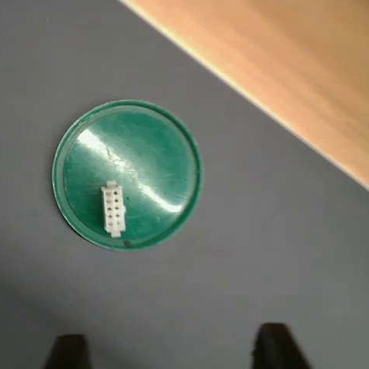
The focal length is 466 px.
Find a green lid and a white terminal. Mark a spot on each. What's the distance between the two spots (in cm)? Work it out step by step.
Green lid: at (158, 152), depth ≈ 28.9 cm
White terminal: at (112, 208), depth ≈ 26.8 cm
Difference across the image ≈ 4.2 cm
Depth difference = 28.9 − 26.8 = 2.1 cm
Straight-line distance = √(difference across the image² + depth difference²) = √(4.2² + 2.1²) = 4.7 cm
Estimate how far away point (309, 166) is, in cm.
30.9
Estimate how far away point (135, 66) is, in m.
0.289
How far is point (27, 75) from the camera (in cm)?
27.8
